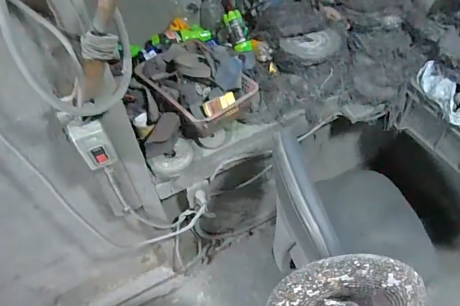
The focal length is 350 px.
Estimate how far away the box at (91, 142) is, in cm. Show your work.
Edges: (75, 121), (100, 169)
True size: about 11.5 cm
Size in the image = sqrt((100 - 75)^2 + (169 - 121)^2) = 54 px
Distance from the camera = focal length * true size / size in the image = 350 * 11.5 / 54 = 74.5 cm
